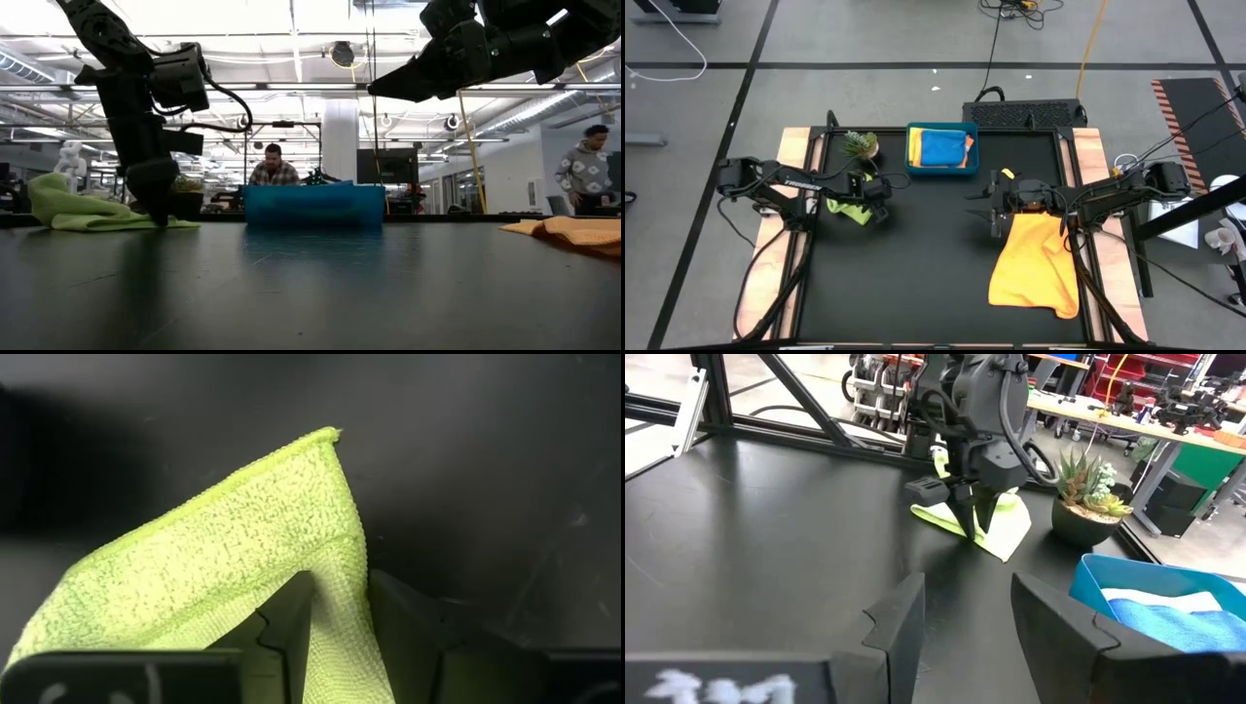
Query: Camera distance of the spot at (477,558) (inches)? Leave out the unit.
Result: 4.4
Query: what is distance between the lime green towel at (335,563) and the spot at (477,558)
Answer in inches. Leave out the unit.
Result: 2.0
Query: From where this photo was taken, how far away is the spot at (202,576) (inches)? Leave out the unit.
Result: 4.5
Query: In terms of distance from the camera, does the spot at (245,666) exceed the spot at (551,437)?
Result: no
